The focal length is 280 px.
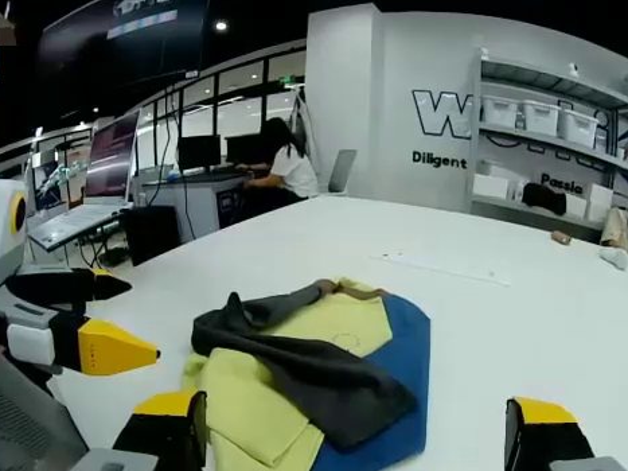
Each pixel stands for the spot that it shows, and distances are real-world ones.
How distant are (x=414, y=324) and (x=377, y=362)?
0.315 ft

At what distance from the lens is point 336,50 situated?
93.61 inches

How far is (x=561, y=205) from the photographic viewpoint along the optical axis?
1490mm

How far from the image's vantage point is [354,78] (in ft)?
7.83

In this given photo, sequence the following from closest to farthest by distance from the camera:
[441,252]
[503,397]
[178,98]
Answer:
1. [503,397]
2. [441,252]
3. [178,98]

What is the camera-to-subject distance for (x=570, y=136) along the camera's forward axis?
1331 mm

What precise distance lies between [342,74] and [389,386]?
278.3 centimetres

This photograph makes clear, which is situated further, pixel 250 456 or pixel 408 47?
pixel 408 47

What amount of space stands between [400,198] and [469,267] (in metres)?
2.30

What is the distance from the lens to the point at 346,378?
0.788 ft

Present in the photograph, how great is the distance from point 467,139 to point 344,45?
1.49m

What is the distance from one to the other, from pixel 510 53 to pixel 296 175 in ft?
7.75

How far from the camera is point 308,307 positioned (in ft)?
1.27

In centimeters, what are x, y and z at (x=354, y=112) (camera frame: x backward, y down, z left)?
(-247.3, -116.2, -34.9)

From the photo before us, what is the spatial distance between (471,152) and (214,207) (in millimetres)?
2002

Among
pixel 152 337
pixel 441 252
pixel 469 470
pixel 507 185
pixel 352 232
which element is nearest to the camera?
pixel 469 470

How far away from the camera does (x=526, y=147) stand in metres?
1.99

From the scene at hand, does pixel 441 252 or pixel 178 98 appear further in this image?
pixel 178 98

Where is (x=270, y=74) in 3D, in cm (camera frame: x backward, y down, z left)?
(-353.8, -228.3, 65.4)

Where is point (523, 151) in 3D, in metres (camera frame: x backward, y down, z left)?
(-2.019, -0.850, -1.884)

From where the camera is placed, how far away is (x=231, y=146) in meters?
3.83

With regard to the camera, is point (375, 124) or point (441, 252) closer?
point (441, 252)

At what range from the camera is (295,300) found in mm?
373
